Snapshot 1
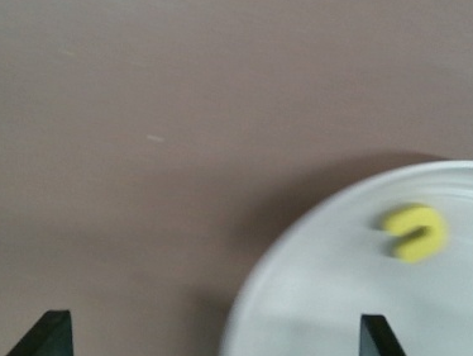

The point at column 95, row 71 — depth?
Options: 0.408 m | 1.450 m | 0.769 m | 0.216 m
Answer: 0.216 m
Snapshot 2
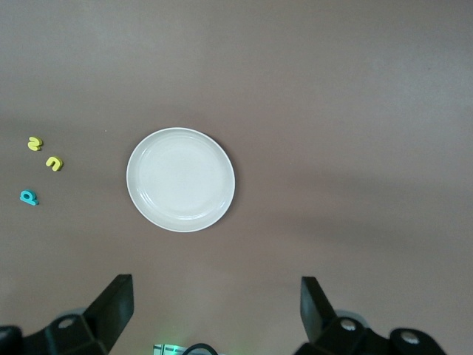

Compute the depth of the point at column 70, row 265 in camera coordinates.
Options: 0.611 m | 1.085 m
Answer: 0.611 m
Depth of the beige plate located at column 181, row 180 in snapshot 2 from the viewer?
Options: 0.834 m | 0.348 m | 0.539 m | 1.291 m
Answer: 0.539 m
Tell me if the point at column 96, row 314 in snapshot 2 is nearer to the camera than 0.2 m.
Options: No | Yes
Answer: Yes
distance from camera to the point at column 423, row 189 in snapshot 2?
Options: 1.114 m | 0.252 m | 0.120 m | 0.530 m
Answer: 0.530 m
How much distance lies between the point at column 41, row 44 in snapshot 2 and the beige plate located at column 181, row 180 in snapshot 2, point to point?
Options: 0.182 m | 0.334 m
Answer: 0.334 m
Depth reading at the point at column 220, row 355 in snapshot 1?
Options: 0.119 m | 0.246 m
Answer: 0.246 m
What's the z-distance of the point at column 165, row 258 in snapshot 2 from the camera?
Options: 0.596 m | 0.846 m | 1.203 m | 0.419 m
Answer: 0.596 m
